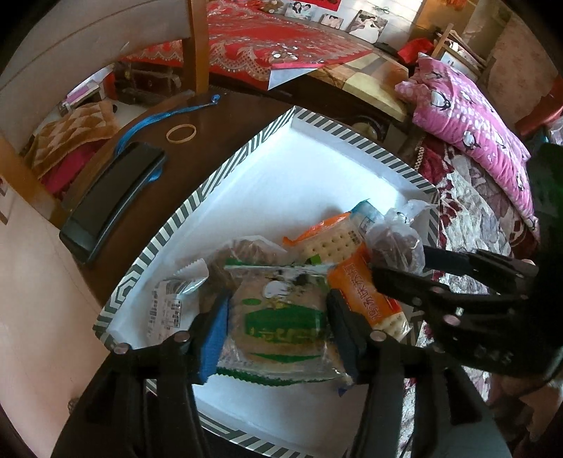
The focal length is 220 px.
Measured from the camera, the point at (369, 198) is 243 millimeters away.
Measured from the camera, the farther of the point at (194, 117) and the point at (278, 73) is the point at (278, 73).
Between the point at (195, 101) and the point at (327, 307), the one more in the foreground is the point at (327, 307).
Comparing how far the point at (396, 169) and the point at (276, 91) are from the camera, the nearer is the point at (396, 169).
